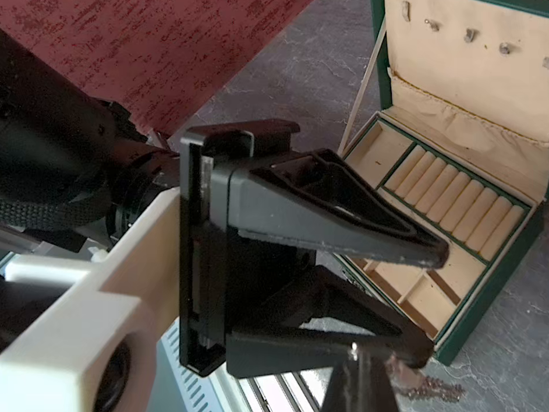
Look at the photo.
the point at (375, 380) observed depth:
9 centimeters
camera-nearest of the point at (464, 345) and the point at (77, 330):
the point at (77, 330)
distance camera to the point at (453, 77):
38 centimeters
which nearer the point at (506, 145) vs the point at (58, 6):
the point at (506, 145)
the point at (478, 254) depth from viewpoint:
36 centimeters
